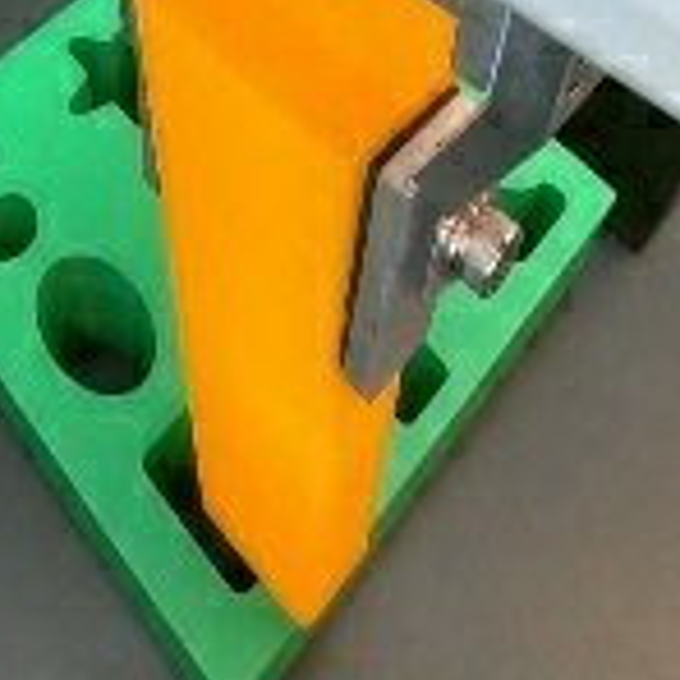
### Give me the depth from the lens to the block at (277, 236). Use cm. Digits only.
12.7

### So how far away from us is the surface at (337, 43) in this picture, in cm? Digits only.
11.8

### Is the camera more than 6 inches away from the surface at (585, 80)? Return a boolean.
false

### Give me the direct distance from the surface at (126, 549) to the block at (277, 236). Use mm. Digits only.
138

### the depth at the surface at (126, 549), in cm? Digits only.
23.3

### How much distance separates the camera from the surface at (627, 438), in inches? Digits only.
13.3

